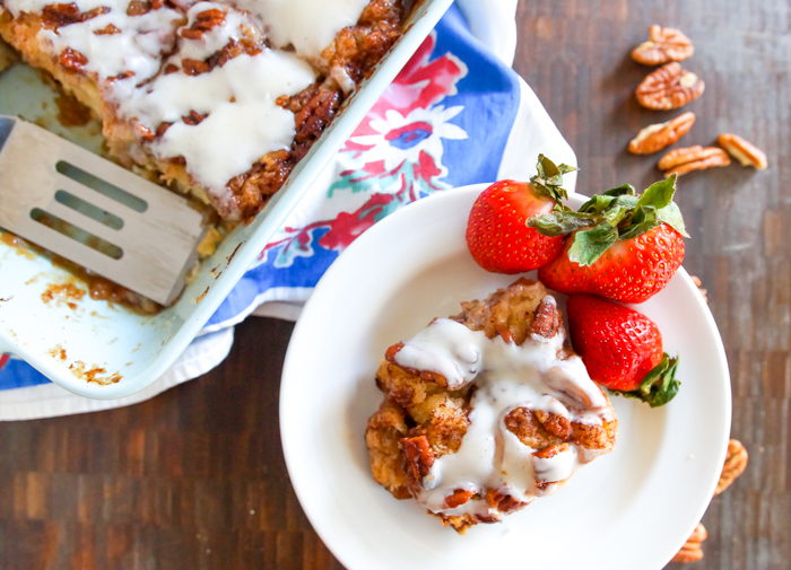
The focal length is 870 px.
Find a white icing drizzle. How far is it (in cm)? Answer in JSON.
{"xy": [494, 404], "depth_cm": 29.0}
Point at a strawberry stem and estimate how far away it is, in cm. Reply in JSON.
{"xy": [611, 219], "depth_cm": 27.4}
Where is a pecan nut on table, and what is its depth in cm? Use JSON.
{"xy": [669, 88], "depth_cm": 35.5}
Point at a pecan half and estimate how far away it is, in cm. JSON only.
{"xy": [693, 159], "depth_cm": 35.4}
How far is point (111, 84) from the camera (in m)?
0.300
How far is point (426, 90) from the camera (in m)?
0.335
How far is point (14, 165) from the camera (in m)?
0.317
